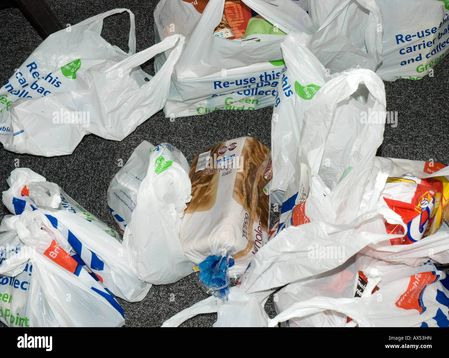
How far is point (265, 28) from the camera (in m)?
1.16
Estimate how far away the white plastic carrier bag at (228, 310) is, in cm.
94.2
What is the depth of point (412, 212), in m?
0.84
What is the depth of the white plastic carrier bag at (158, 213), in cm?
94.3
